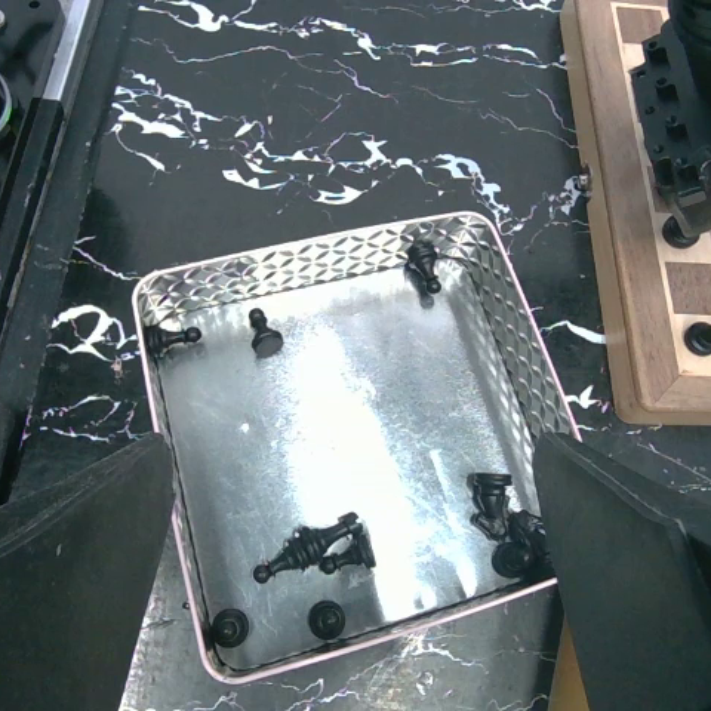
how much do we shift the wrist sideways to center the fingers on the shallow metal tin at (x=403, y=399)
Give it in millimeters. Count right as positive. 23
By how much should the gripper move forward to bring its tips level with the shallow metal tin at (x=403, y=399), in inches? 4
